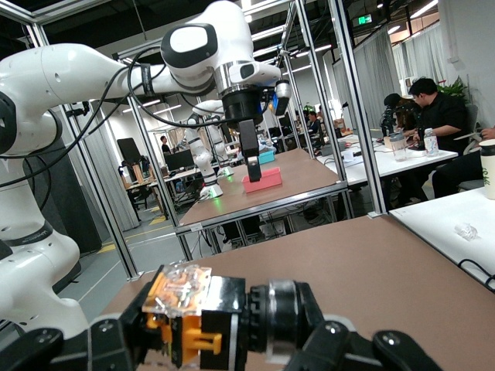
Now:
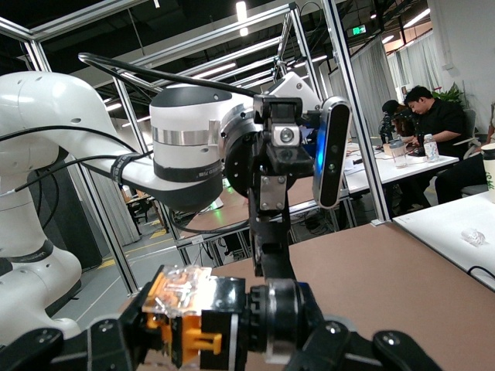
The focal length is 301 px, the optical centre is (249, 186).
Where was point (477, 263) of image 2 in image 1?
[468, 256]
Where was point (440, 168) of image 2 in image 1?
[439, 163]
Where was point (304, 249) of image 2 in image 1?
[301, 239]
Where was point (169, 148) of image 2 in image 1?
moved
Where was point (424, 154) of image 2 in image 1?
[423, 148]
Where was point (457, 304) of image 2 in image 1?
[446, 295]
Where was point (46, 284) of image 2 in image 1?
[49, 266]
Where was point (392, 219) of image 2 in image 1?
[388, 211]
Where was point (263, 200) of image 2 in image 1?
moved
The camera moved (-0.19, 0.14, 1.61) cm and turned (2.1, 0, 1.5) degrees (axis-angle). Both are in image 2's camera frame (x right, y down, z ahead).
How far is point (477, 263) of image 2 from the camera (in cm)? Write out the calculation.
Match in image 1: (468, 256)
Lens distortion: small
Without the rotation = (468, 256) rotated by (-2.1, 0, -1.5) degrees = (472, 262)
Shift in x = 472 − 477 = -5 px, too small to triangulate
Estimated depth ≈ 82.5 cm
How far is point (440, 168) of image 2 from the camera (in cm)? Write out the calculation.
Match in image 1: (439, 163)
Lens distortion: small
Without the rotation = (439, 163) rotated by (-2.1, 0, -1.5) degrees = (438, 169)
Shift in x = 438 − 440 = -2 px, too small to triangulate
Estimated depth ≈ 196.9 cm
